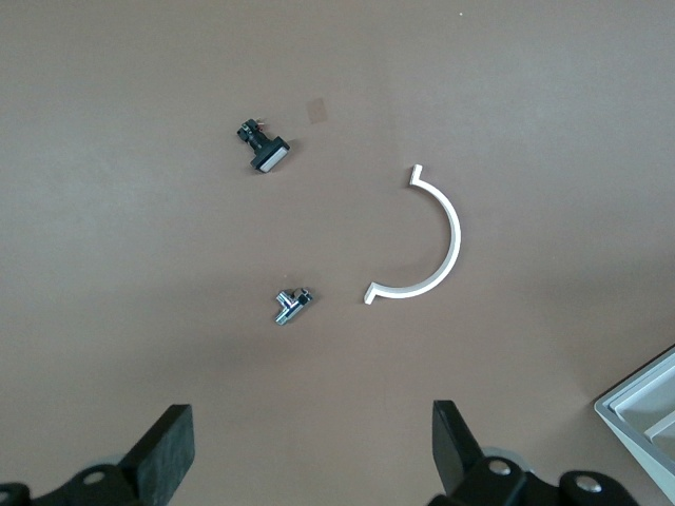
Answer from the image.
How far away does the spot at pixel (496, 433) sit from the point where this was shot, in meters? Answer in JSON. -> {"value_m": 0.598}
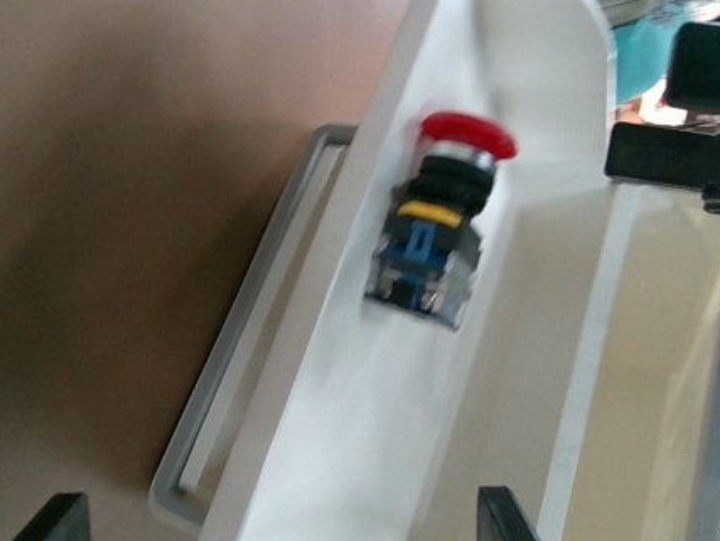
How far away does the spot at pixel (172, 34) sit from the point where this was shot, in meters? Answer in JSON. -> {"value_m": 0.329}
